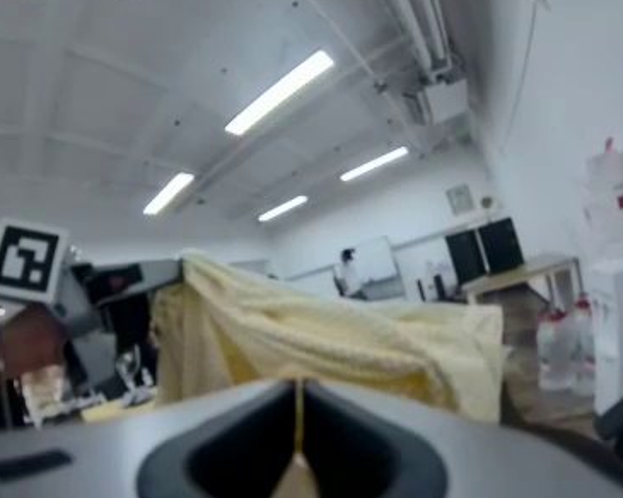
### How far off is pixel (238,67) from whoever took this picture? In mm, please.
Around 2576 mm.

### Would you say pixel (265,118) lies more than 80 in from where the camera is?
Yes

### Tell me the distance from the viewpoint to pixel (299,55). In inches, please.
Around 103.3 in.

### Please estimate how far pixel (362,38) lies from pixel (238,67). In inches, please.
About 58.8 in.

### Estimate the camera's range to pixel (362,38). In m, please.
Its depth is about 2.526 m.

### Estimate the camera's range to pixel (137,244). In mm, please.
4325 mm, roughly.

